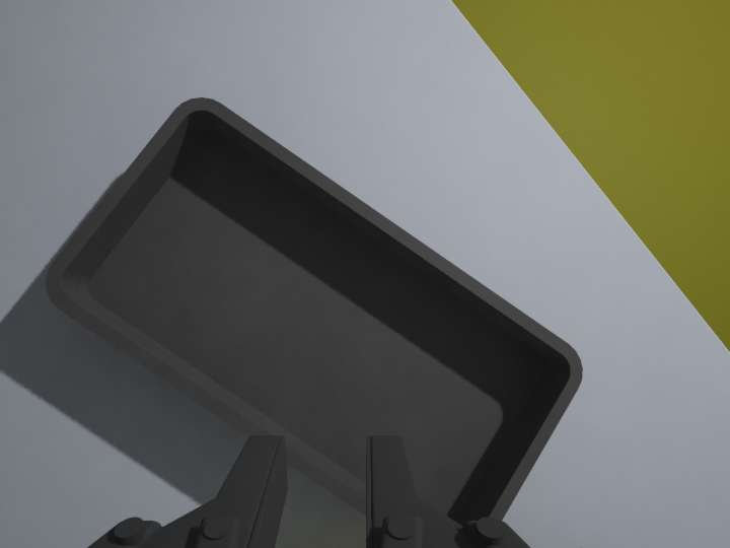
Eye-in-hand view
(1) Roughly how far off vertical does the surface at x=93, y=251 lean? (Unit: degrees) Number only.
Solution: 0
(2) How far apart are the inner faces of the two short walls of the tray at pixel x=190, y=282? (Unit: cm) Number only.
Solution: 29.8
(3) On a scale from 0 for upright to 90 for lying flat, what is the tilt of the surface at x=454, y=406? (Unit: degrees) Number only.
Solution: 90
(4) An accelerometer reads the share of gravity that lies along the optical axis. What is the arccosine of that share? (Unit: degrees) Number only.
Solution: 8
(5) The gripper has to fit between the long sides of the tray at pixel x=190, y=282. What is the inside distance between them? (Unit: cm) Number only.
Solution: 14.3
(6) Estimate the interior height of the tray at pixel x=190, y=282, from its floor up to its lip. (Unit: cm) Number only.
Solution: 3.6
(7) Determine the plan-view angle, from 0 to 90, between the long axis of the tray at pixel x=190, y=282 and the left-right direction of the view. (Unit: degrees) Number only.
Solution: 34
